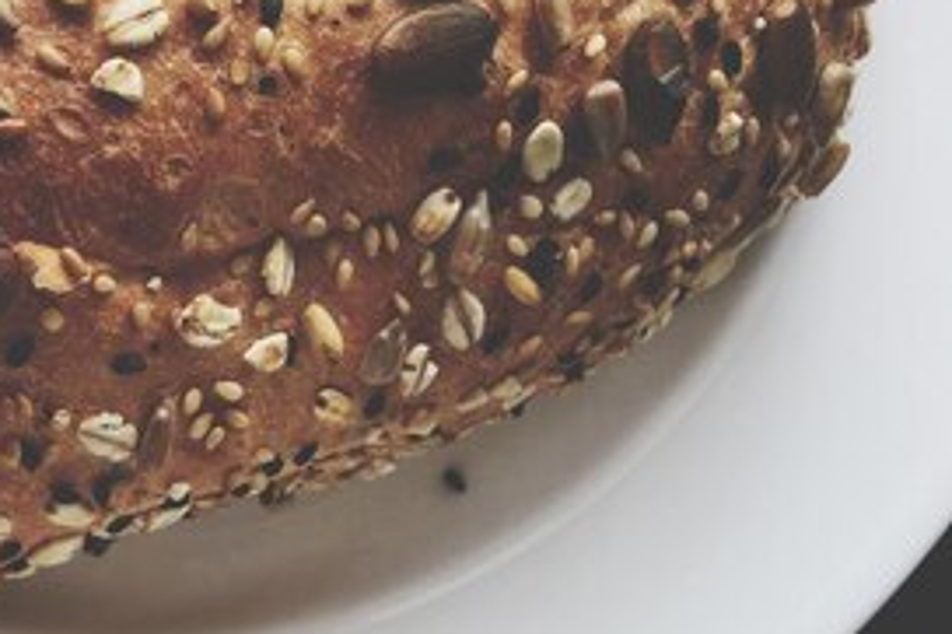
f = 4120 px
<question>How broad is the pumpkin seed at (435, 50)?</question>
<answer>About 7 mm.</answer>
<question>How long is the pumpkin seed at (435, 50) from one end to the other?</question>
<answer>About 11 mm.</answer>
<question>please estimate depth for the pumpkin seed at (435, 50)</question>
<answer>About 349 mm.</answer>
